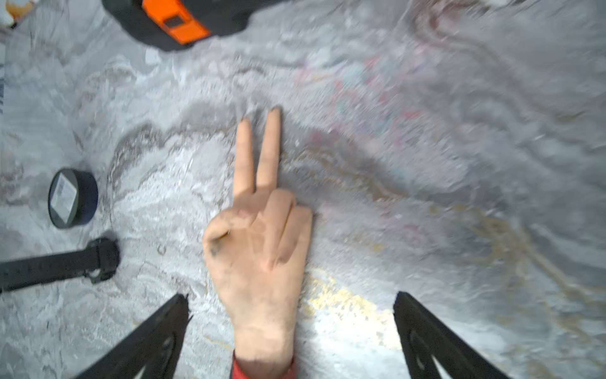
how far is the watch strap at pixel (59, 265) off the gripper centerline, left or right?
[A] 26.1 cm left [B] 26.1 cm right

A

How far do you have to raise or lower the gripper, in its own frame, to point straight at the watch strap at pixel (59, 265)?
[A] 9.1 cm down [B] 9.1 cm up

A

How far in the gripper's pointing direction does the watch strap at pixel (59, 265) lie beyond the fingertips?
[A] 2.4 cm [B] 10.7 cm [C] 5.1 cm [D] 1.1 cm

B

